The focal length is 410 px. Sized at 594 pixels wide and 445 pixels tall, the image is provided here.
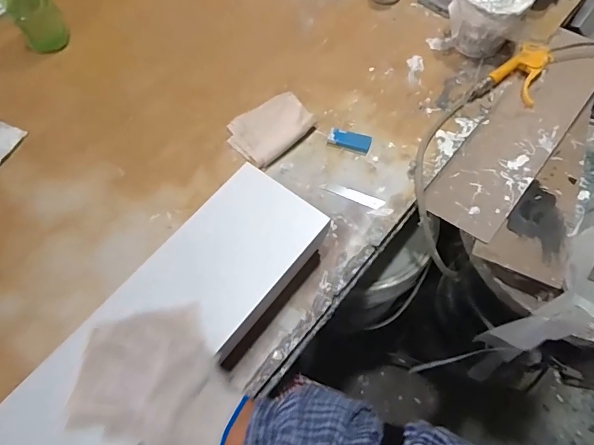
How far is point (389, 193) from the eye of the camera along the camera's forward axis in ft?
2.077

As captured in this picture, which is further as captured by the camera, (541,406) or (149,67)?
(541,406)

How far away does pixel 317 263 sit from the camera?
58.9cm

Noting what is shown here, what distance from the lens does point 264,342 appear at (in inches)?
21.33

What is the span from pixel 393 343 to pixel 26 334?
0.973m

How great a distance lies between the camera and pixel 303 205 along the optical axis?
1.717 feet

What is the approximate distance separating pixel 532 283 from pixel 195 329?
48.7 cm

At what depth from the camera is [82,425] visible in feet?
1.369

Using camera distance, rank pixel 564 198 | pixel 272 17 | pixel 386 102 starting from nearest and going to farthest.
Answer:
pixel 564 198, pixel 386 102, pixel 272 17

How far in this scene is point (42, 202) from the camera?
637 millimetres

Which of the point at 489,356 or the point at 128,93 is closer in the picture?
the point at 489,356

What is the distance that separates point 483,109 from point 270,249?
1.534 ft

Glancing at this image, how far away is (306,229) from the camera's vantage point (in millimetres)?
509

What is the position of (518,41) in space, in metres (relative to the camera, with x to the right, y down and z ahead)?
(0.415, -0.341, 0.772)

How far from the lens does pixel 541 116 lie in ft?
2.264

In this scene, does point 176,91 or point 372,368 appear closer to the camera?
point 176,91

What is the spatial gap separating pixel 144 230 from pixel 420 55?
22.95 inches

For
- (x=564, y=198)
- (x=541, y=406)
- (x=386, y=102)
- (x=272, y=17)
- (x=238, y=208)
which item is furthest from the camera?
(x=541, y=406)

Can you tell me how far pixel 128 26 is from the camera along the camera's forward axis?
77.8 cm

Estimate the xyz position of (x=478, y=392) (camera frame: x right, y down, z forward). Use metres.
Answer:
(0.527, 0.492, 1.190)

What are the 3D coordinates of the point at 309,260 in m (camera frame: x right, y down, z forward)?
(0.018, 0.053, 0.569)

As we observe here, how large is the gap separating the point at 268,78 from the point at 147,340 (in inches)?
20.37

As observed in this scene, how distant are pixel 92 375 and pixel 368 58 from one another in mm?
676
